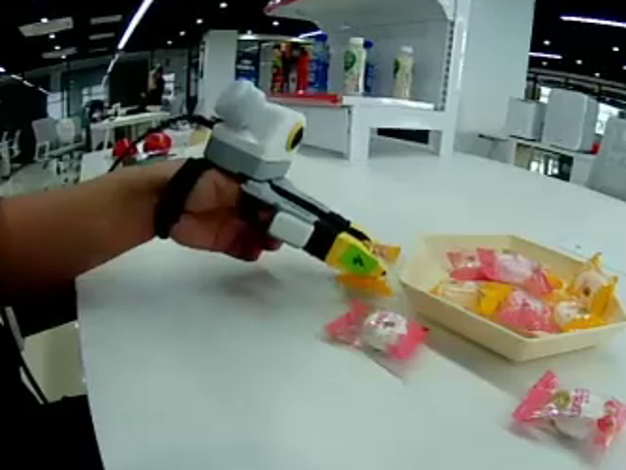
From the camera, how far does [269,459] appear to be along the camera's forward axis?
7.24 inches

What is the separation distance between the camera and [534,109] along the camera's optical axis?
230.3cm

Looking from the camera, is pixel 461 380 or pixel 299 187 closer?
pixel 461 380

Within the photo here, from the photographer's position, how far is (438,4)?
1000 millimetres

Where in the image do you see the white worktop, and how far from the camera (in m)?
(341, 442), 0.194 m

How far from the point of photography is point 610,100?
4750 mm

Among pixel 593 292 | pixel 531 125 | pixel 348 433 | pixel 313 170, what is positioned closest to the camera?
pixel 348 433

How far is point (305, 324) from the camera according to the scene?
308mm

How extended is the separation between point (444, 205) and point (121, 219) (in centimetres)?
50.3

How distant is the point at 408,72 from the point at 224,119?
0.966 metres

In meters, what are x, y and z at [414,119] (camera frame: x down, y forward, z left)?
(-0.338, 1.080, -0.277)

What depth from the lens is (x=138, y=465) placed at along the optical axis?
0.577 ft

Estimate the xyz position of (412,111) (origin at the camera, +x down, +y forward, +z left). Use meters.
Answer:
(-0.357, 1.067, -0.268)

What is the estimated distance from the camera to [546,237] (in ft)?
1.684

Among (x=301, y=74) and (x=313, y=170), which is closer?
(x=313, y=170)

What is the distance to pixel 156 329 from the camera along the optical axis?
0.302 meters

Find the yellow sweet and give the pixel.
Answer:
(363,282)

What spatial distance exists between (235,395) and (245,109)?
0.711 feet

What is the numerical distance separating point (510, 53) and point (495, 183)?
278.3cm
